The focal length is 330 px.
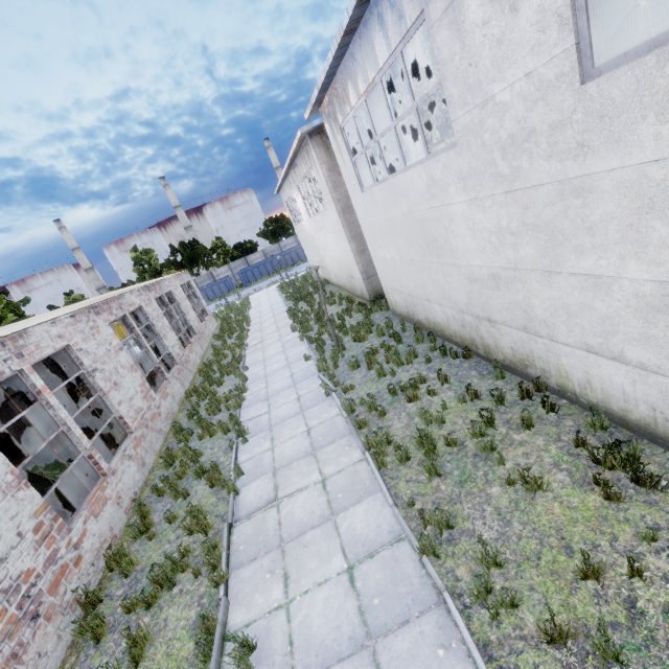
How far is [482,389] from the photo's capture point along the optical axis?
7.50 meters

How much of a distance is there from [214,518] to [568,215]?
8333 millimetres

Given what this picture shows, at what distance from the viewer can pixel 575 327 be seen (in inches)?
209

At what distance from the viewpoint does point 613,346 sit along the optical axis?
15.8 ft

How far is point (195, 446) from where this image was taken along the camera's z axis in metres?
10.3

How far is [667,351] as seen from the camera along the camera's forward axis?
13.6 ft

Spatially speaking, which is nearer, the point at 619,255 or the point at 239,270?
the point at 619,255

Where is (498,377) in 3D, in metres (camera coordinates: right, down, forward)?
(3.69, 0.98, 7.54)

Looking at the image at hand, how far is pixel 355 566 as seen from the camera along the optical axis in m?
4.98

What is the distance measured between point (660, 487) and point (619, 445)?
0.62 metres

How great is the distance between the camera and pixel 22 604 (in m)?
5.27

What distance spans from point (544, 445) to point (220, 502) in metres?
6.63

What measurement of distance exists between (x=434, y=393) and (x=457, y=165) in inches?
191

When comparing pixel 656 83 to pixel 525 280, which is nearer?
pixel 656 83

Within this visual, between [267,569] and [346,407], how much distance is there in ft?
12.9

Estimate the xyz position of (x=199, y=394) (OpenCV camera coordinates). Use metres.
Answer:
(-5.44, 2.42, 13.45)

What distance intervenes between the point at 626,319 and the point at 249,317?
76.3 ft

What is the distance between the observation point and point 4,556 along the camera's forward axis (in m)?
5.33

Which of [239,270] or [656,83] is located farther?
[239,270]

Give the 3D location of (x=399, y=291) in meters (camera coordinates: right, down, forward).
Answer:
(2.35, -1.56, 12.03)

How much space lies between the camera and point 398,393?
863 cm

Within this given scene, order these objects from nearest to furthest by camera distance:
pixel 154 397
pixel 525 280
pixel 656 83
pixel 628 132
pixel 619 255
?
pixel 656 83 → pixel 628 132 → pixel 619 255 → pixel 525 280 → pixel 154 397

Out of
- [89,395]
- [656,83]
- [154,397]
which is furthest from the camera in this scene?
[89,395]
